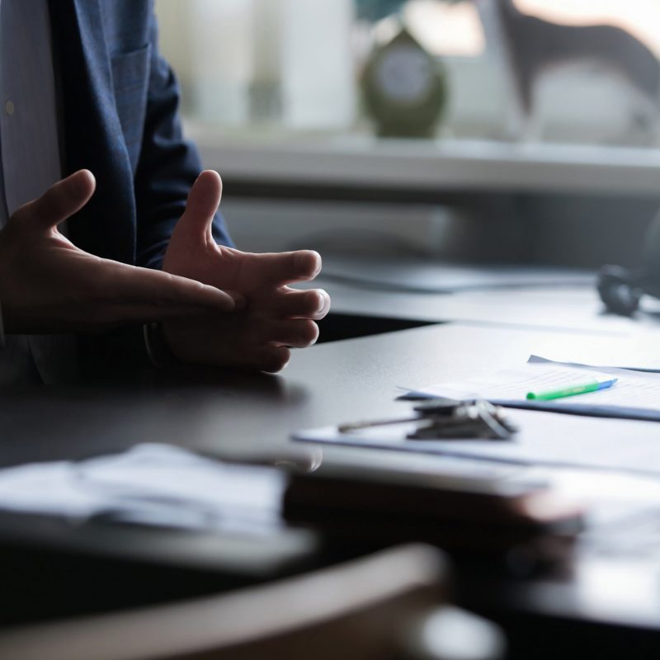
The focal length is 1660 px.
Prompt: At what distance from the camera does the green pen at 571,391 appear (metres)? Just the number.
Response: 1.6

Prompt: Which is further into the scene, the clock or the set of keys?
Response: clock

Prompt: Depth reading at the spot at 387,122 (metres)? Just the number.
Response: 3.6

Prompt: Compute the depth of the spot at 256,473 in camera coordinates. Measure in metres. Just the number.
Response: 1.4

Prompt: In terms of distance to the camera, which is greater: the spot at 553,221 or the spot at 121,419?
Response: spot at 553,221

